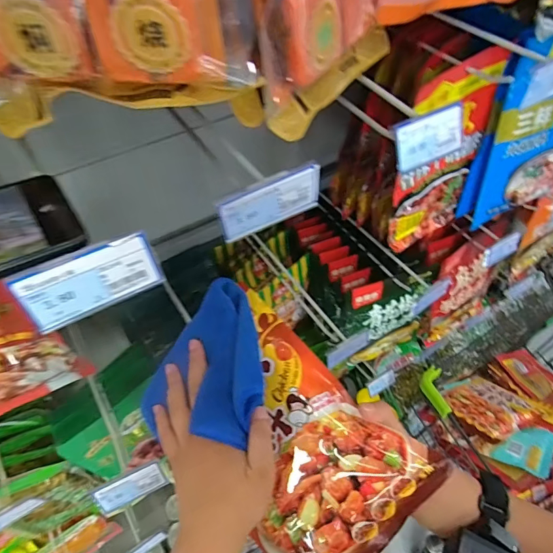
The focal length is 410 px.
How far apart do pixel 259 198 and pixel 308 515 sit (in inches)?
10.25

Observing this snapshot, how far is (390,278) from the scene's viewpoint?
0.750 meters

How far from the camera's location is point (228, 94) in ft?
0.940

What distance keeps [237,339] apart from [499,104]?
48.2cm

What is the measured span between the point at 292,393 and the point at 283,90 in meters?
0.238

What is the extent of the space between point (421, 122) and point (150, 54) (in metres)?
0.217

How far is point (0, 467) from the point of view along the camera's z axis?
592 mm

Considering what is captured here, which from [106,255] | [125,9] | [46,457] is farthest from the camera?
[46,457]

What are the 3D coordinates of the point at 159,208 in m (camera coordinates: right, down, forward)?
(-0.191, -0.109, 0.708)

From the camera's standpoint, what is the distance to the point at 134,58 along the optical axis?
25.3cm

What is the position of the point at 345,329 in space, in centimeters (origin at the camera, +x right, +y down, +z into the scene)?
(14.5, 11.1, 83.3)

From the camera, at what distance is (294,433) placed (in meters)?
0.345

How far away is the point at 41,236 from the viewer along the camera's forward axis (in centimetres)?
26.4

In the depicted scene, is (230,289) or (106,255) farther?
(230,289)

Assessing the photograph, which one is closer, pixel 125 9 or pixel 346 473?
pixel 125 9

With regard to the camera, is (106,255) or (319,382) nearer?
(106,255)

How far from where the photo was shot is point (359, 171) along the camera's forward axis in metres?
0.617

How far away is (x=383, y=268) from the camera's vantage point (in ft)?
2.536

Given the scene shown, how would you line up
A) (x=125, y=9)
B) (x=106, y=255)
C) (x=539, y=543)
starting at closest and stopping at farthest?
(x=125, y=9) < (x=106, y=255) < (x=539, y=543)

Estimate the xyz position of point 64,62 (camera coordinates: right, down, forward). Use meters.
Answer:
(-0.119, -0.121, 0.255)

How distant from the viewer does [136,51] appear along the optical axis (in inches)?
9.87

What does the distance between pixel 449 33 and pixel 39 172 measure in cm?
56.5

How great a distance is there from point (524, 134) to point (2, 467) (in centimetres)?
88.0
